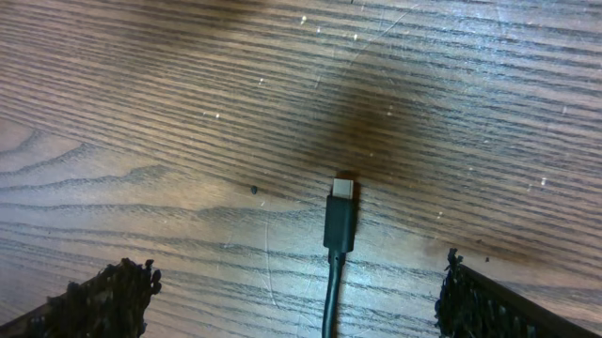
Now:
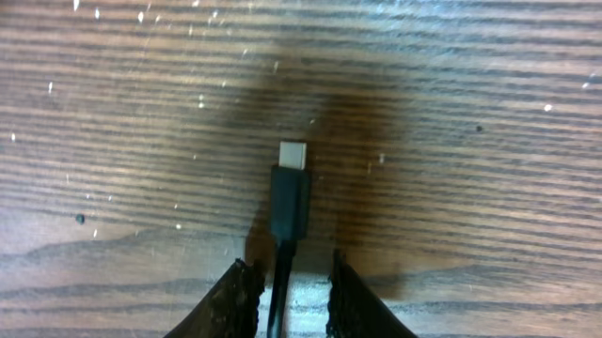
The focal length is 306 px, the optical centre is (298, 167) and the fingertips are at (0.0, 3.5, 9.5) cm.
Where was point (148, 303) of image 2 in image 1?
[289, 271]
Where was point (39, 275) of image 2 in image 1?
[204, 230]
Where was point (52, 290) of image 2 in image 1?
[210, 244]
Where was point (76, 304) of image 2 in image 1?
[228, 260]
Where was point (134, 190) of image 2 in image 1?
[309, 173]
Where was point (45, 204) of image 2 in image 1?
[227, 172]
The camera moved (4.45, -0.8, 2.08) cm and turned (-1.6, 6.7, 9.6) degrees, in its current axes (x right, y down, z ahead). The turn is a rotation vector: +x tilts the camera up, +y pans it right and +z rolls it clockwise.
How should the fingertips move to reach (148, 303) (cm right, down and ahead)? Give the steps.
Match in image 1: (289, 271)
Lens distortion: small
With the camera's turn undone = (289, 271) rotated by (1.6, -6.7, -9.6) degrees = (270, 265)
Parallax in x = 270 - 148 = 122 px
Pixels from centre = 270 - 298 = -28 px
Depth = (focal length * move right - pixels from centre * move ahead) / parallax = (306 * 4.45 - (-28) * 2.08) / 122 = (1361.7 - (-58.24)) / 122 = 1419.94 / 122 = 11.6 cm
Right of the camera = (x - centre x) * depth / focal length = (148 - 298) * 11.6 / 306 = -5.7 cm
Down from the camera = (y - centre y) * depth / focal length = (303 - 167) * 11.6 / 306 = 5.2 cm
From the fingertips = (right, down, depth) - fingertips = (-5.7, 5.2, 11.6) - (0.0, 3.5, 9.5) = (-5.7, 1.7, 2.1) cm
Would closing now pinch that exact spot? no
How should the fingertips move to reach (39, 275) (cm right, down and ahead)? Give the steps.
Match in image 1: (204, 230)
Lens distortion: small
With the camera's turn undone = (204, 230) rotated by (1.6, -6.7, -9.6) degrees = (176, 242)
Parallax in x = 176 - 39 = 137 px
Pixels from centre = 176 - 298 = -122 px
Depth = (focal length * move right - pixels from centre * move ahead) / parallax = (306 * 4.45 - (-122) * 2.08) / 137 = (1361.7 - (-253.76)) / 137 = 1615.46 / 137 = 11.8 cm
Right of the camera = (x - centre x) * depth / focal length = (39 - 298) * 11.8 / 306 = -10.0 cm
Down from the camera = (y - centre y) * depth / focal length = (275 - 167) * 11.8 / 306 = 4.2 cm
From the fingertips = (right, down, depth) - fingertips = (-10.0, 4.2, 11.8) - (0.0, 3.5, 9.5) = (-10.0, 0.7, 2.3) cm
Would closing now pinch that exact spot? no
